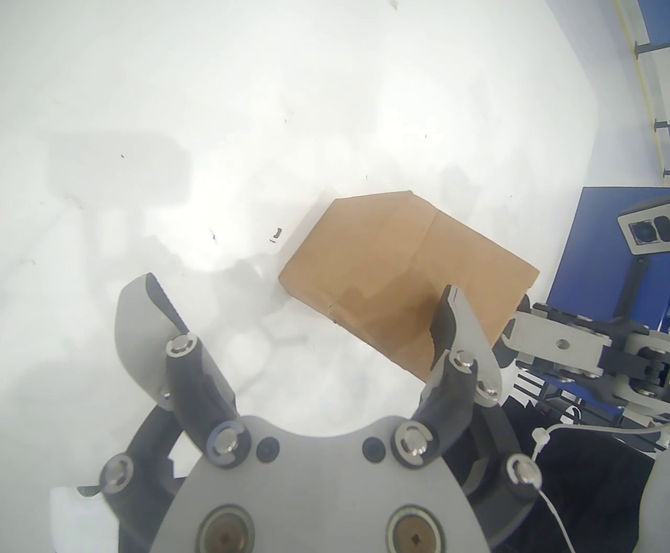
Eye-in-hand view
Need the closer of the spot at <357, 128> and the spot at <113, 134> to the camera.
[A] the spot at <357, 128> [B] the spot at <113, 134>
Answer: [B]
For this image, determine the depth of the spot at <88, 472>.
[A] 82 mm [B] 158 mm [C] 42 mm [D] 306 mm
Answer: [B]
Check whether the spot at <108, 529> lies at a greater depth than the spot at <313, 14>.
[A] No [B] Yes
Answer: [B]
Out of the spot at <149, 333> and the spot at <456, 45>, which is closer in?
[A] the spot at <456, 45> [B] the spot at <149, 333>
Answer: [B]
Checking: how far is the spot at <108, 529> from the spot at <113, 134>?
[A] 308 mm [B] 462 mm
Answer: [A]
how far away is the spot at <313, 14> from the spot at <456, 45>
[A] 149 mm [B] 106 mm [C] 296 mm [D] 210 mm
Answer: [A]
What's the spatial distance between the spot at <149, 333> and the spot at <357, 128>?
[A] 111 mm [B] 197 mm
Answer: [B]
